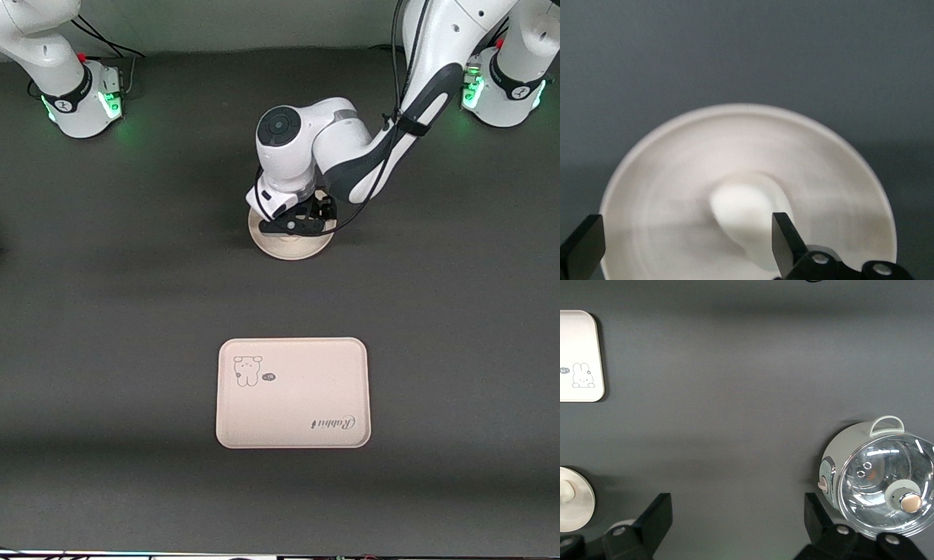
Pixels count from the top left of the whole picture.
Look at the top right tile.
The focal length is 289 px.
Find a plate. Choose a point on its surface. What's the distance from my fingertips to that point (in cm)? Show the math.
Where the fingertips would meet: at (689, 232), depth ≈ 16.4 cm
Plate: at (660, 165), depth ≈ 21.1 cm
Forward = object depth − fingertip depth = 21.1 − 16.4 = 4.7 cm
Right of the fingertips ≈ -2.4 cm
Down from the fingertips ≈ -3.2 cm
Total distance = √(forward² + right² + down²) = √(4.7² + (-2.4)² + (-3.2)²) = 6.2 cm
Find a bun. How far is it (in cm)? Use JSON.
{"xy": [747, 212], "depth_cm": 21.3}
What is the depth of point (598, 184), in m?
0.229
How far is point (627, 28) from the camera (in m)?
0.205
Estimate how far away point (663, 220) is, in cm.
22.1
